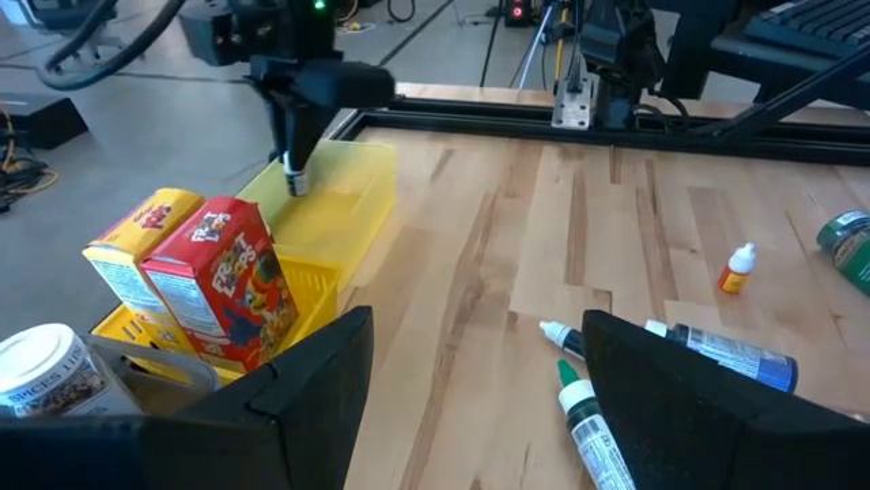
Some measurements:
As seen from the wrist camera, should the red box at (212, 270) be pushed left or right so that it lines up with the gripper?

right

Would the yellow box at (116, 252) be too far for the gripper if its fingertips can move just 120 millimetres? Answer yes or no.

yes

